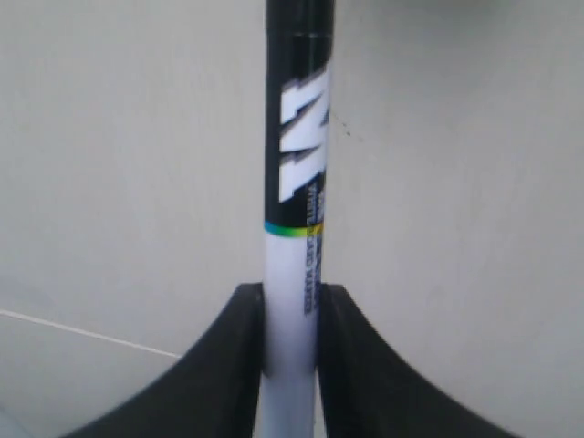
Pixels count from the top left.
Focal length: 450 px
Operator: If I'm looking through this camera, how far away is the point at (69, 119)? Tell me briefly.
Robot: The distance between the lens and the point at (69, 119) is 23.8 cm.
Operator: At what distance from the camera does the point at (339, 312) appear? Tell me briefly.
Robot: Seen from the camera, the point at (339, 312) lies at a depth of 9.8 cm.
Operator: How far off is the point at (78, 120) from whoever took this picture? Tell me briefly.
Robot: The estimated depth of the point at (78, 120) from the camera is 23.8 cm.
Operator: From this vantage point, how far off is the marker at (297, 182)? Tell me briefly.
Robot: The z-distance from the camera to the marker at (297, 182) is 8.9 cm.
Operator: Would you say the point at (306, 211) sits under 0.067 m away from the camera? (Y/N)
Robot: N.
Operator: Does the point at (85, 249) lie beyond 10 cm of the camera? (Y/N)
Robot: Y.
